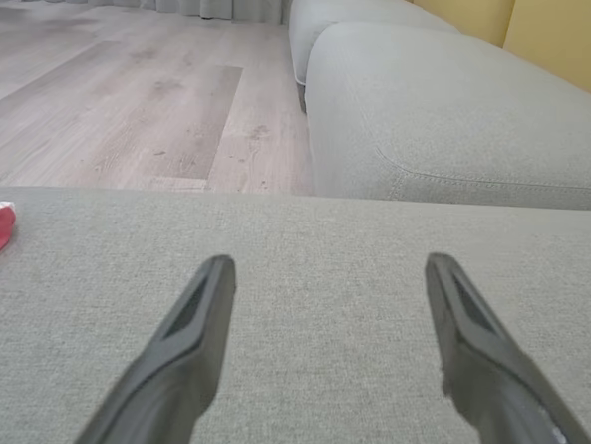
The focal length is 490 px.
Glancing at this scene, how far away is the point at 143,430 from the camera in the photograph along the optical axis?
67mm

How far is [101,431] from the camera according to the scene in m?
0.066

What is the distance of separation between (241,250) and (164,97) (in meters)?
1.622

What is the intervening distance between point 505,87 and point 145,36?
2.283 meters

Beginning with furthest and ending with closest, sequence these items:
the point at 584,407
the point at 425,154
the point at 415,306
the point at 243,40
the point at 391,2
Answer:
1. the point at 243,40
2. the point at 391,2
3. the point at 425,154
4. the point at 415,306
5. the point at 584,407

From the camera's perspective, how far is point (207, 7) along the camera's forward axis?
3420 mm

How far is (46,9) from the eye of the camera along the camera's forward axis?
10.244ft

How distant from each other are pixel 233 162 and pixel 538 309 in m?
1.150

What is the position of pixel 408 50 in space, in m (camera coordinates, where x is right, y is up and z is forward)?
(0.255, 0.387, 1.091)

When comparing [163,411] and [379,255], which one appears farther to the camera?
[379,255]

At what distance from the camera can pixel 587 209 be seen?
595mm

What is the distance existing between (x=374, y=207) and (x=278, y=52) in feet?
7.928

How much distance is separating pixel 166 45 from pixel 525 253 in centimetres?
252.9

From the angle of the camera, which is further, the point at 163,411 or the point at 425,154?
the point at 425,154

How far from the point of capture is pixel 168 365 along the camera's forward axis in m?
0.077

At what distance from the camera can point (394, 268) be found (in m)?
0.310

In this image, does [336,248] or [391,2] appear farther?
[391,2]

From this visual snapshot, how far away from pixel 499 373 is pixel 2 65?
2307mm

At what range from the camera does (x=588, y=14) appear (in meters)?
1.110

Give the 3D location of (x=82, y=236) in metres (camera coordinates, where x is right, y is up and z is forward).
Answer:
(-0.140, -0.010, 0.330)

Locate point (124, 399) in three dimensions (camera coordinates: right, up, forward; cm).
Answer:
(-2.5, -2.6, 7.2)

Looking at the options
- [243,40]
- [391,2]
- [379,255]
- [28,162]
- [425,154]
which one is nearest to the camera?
[379,255]

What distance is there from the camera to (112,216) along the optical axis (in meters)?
0.359
